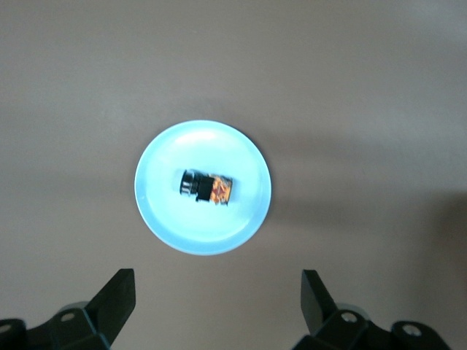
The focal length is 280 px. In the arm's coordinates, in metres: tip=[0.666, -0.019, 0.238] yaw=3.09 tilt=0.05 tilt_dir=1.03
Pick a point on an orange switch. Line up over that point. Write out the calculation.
Orange switch: pixel (208, 187)
Where the gripper would land: (232, 200)
Offset right in the image ~ -0.030 m
Offset up in the image ~ 0.023 m
Image right, in the arm's axes = (cos(yaw), sin(yaw)) = (cos(3.09), sin(3.09)) = (-0.999, 0.052)
Image up, in the arm's axes = (-sin(yaw), cos(yaw)) = (-0.052, -0.999)
Move = offset right * image right + offset up * image up = -0.030 * (-0.999, 0.052) + 0.023 * (-0.052, -0.999) = (0.029, -0.025) m
Goal = tip + move = (0.666, -0.019) + (0.029, -0.025) = (0.695, -0.044) m
Distance to move = sqrt(0.029**2 + (-0.025)**2) = 0.038 m
Lined up to begin with (within 0.02 m)? 0.038 >= 0.02, so no
